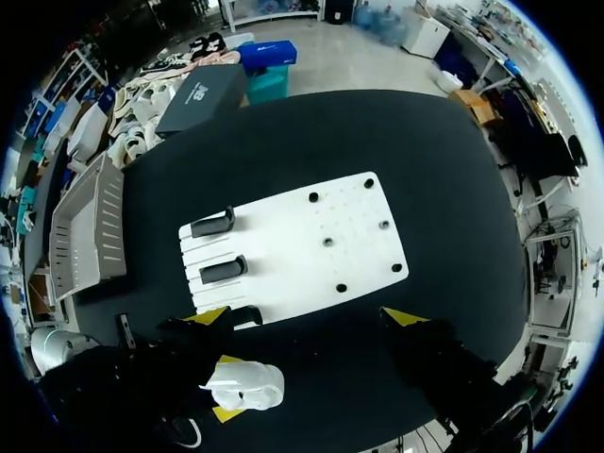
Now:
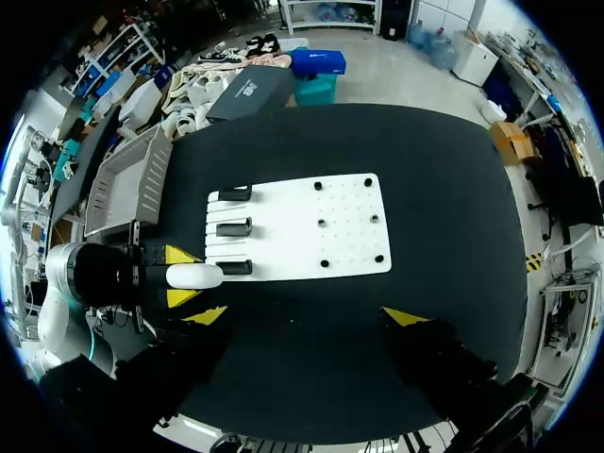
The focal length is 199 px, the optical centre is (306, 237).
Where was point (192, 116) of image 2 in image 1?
[141, 134]
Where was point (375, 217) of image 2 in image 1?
[384, 223]
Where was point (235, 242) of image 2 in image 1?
[228, 283]
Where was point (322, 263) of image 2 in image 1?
[338, 288]
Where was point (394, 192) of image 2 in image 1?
[395, 189]
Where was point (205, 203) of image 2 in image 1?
[177, 241]
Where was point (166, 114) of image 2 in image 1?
[114, 138]
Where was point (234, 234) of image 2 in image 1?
[225, 276]
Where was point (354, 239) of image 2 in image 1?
[367, 252]
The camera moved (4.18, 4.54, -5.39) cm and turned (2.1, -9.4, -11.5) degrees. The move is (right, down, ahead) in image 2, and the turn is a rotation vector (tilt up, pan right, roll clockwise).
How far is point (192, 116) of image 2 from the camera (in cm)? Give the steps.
Same point in image 1: (141, 134)
Lens distortion: too large to triangulate
Estimated depth ≈ 65.2 cm
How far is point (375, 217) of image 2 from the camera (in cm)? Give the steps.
Same point in image 1: (384, 223)
Lens distortion: small
Without the rotation = (384, 223) rotated by (-2.1, 9.4, 11.5) degrees = (425, 250)
Disparity in x = 425 - 375 = 50 px
Pixels from centre = 425 - 306 = 119 px
Depth = (focal length × move right - pixels from centre × move ahead) / disparity = (199 × 4.18 - 119 × (-5.39)) / 50 = (831.82 - (-641.41)) / 50 = 1473.23 / 50 = 29.5 cm
